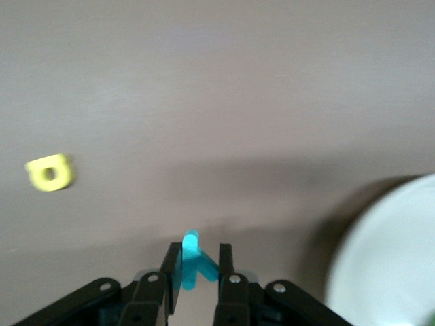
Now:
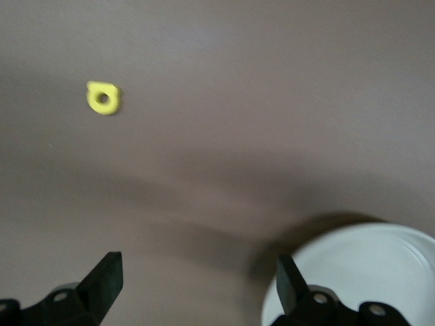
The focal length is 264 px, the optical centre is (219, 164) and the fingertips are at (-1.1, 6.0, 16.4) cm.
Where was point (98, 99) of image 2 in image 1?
[45, 176]
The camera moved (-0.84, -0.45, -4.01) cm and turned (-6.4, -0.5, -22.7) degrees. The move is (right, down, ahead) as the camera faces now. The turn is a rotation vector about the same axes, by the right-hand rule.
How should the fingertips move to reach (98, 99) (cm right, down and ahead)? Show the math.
Same point in image 1: (45, 176)
Lens distortion: small
Without the rotation = (45, 176) rotated by (6.4, 0.5, 22.7) degrees = (60, 79)
Disparity in x = 60 - 98 = -38 px
Pixels from centre = 60 - 219 = -159 px
Depth = (focal length · move right - pixels from centre · move ahead) / disparity = (264 · (-0.84) - (-159) · (-4.01)) / (-38) = (-221.76 - 637.59) / (-38) = -859.35 / (-38) = 22.6 cm
Right of the camera = (x - centre x) · depth / focal length = (98 - 219) · 22.6 / 264 = -10.4 cm
Down from the camera = (y - centre y) · depth / focal length = (99 - 164) · 22.6 / 264 = -5.6 cm
From the fingertips = (right, down, depth) - fingertips = (-10.4, -5.6, 22.6) - (-1.1, 6.0, 16.4) = (-9.3, -11.6, 6.2) cm
Would the fingertips close on that exact spot? no
